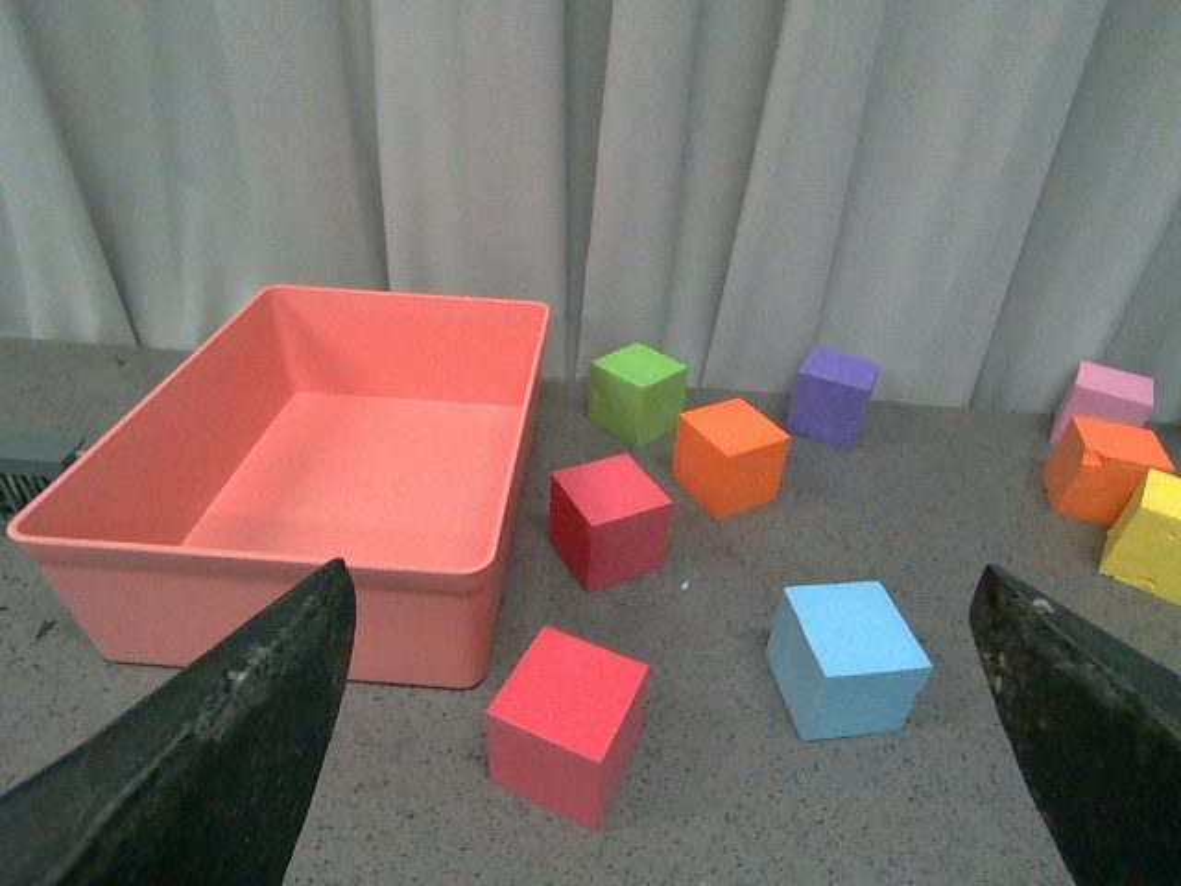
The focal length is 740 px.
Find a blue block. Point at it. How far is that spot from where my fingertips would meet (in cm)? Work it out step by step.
Where the fingertips would meet: at (663, 587), depth ≈ 10.2 cm
Blue block: at (851, 669), depth ≈ 37.6 cm
Ahead = object depth - fingertip depth = 37.6 - 10.2 = 27.4 cm
Right of the fingertips ≈ 12.4 cm
Down from the fingertips ≈ 9.2 cm
Straight-line distance = √(ahead² + right² + down²) = √(27.4² + 12.4² + 9.2²) = 31.5 cm
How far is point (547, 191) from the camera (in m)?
0.646
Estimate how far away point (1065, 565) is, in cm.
54.4
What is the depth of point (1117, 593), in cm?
51.9
